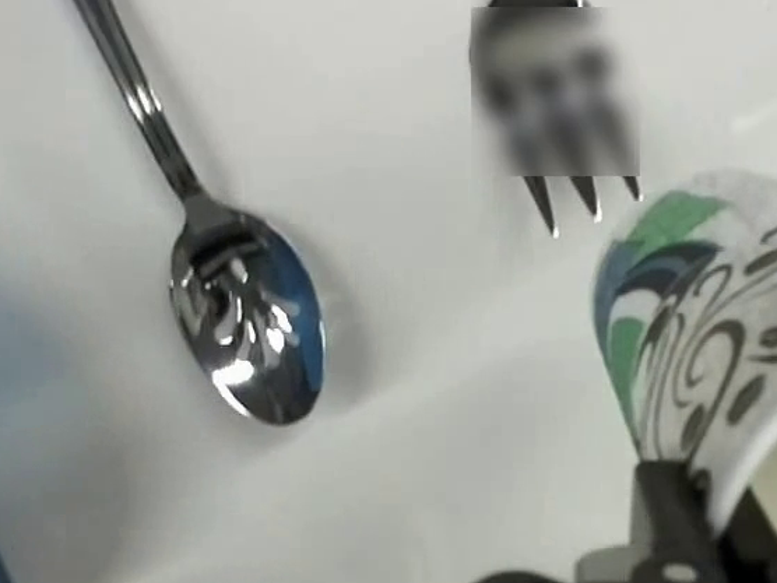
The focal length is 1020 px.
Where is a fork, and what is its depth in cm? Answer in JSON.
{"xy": [542, 70], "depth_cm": 32.4}
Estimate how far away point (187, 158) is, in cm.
33.2
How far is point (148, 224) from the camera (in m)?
0.341
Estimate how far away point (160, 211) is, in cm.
34.0
